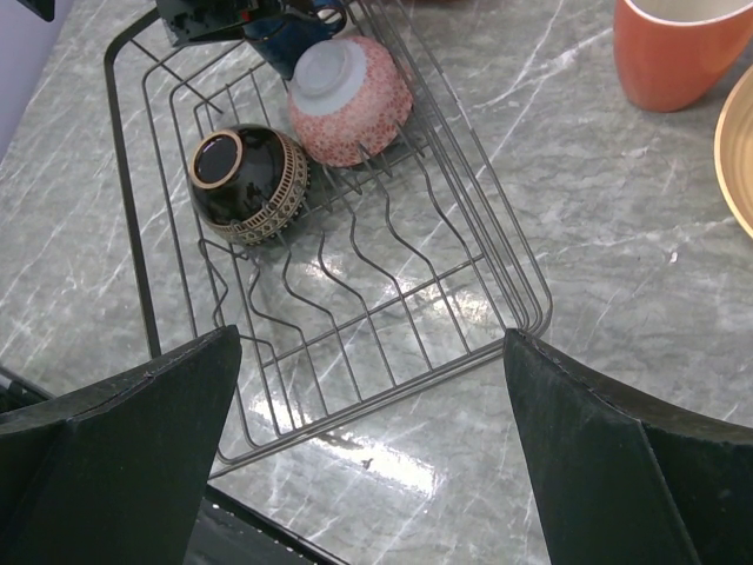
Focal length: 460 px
**Operator check: the pink patterned bowl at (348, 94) left or right of TCP?**
left

